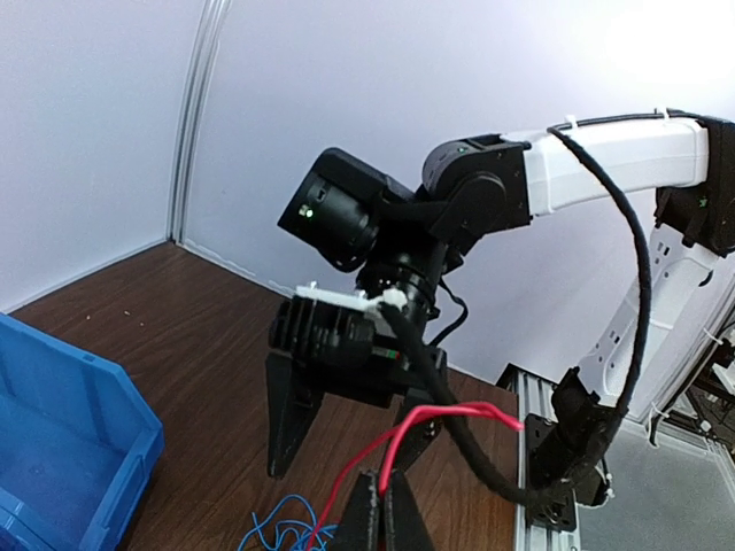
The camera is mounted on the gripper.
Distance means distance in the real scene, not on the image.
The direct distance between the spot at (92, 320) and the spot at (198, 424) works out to 23.4 cm.
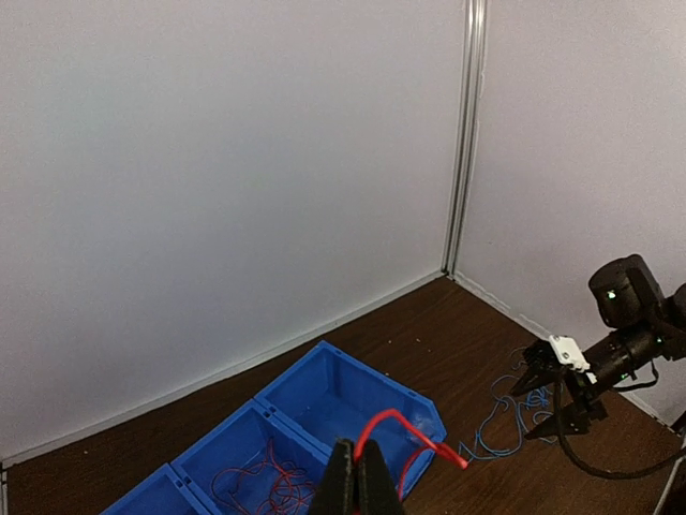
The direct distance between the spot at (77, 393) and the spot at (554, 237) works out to 97.5 cm.
